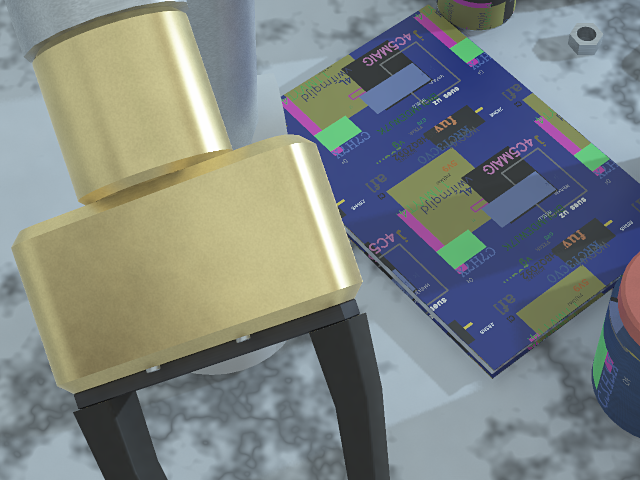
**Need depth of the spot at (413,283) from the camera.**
approx. 96.0 cm

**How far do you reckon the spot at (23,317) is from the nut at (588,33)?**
approx. 41.5 cm

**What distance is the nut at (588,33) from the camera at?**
approx. 108.1 cm

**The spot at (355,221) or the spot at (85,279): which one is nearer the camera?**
the spot at (85,279)

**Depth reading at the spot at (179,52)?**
approx. 55.4 cm

